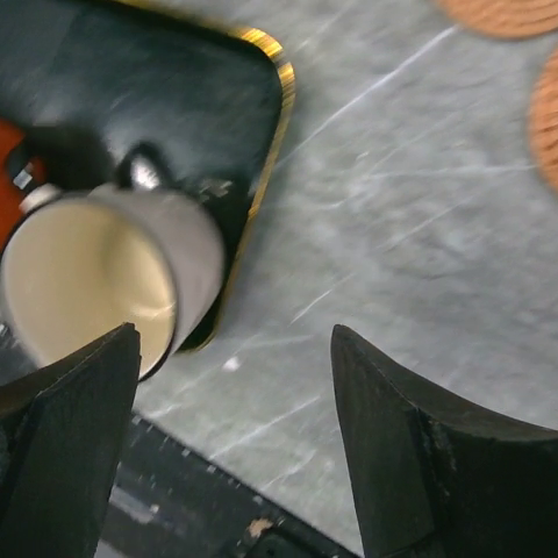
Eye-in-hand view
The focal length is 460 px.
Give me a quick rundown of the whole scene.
Two dark gripper fingers reach in from the bottom over a grey marbled surface. At the left, a cup with a cream interior lies on its side on a dark tray with a gold rim, near something orange-red. Two orange woven-looking round items are partly visible at the top right.

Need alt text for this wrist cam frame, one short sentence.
Blurry close-up of a robot gripper above a grey marbled surface, with various objects at the left.

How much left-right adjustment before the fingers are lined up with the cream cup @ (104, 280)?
For the cream cup @ (104, 280): 7.9 centimetres left.

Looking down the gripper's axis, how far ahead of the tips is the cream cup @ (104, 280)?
8.4 centimetres more.

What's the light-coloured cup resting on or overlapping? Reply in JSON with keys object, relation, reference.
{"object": "cup", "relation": "on", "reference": "dark tray with gold rim"}

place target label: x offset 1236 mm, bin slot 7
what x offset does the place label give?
The label gives an x offset of 1236 mm.

